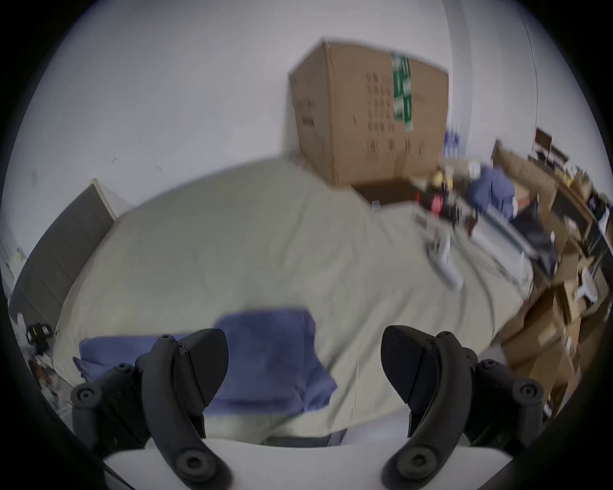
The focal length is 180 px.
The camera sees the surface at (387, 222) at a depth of 0.51 metres.
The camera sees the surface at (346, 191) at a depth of 0.66 metres.
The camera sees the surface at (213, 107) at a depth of 0.73 metres.
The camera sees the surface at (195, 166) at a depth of 0.90 metres.
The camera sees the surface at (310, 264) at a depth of 0.40 metres.
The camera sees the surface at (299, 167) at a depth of 0.88 metres.
